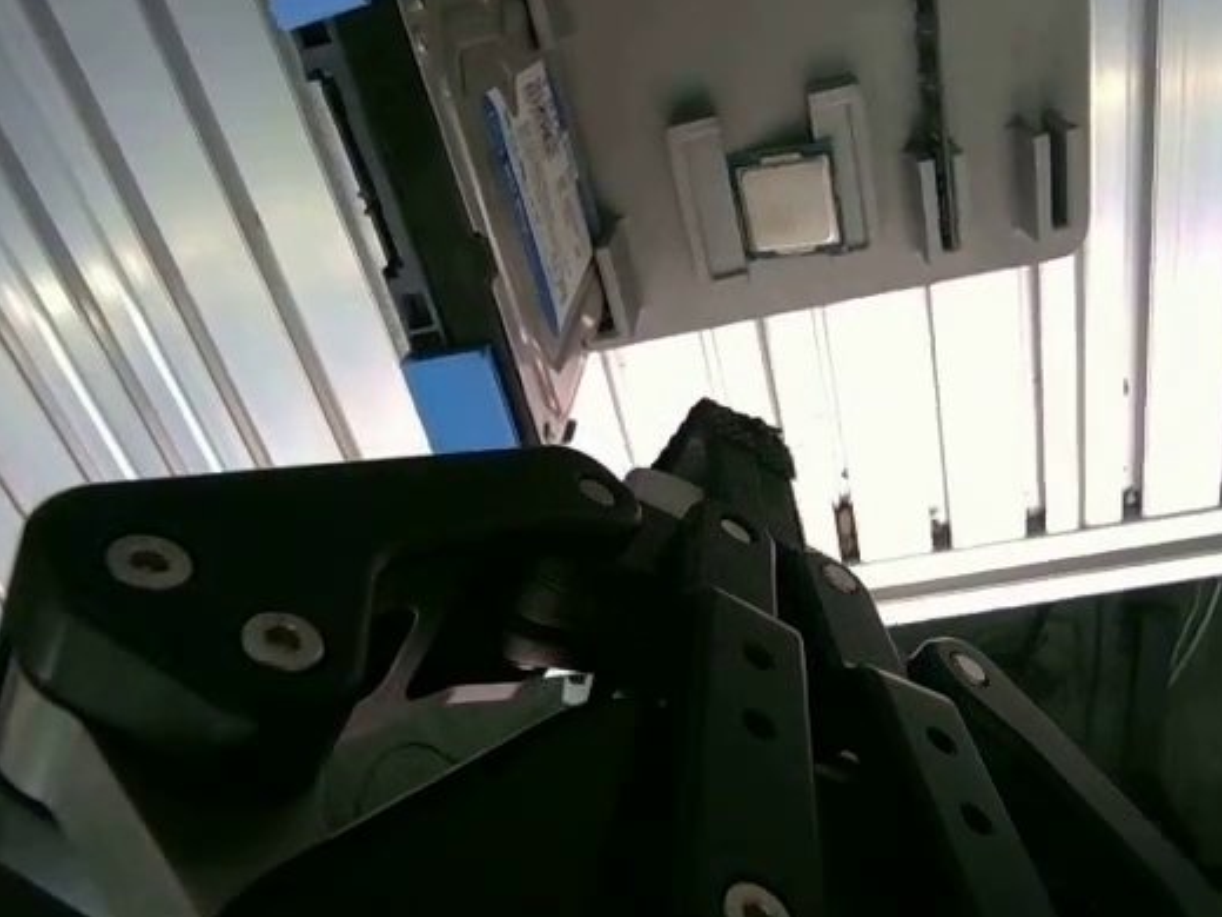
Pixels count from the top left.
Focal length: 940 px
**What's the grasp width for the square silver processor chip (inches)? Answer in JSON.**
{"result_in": 1.2}

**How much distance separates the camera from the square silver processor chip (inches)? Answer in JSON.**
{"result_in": 12.6}

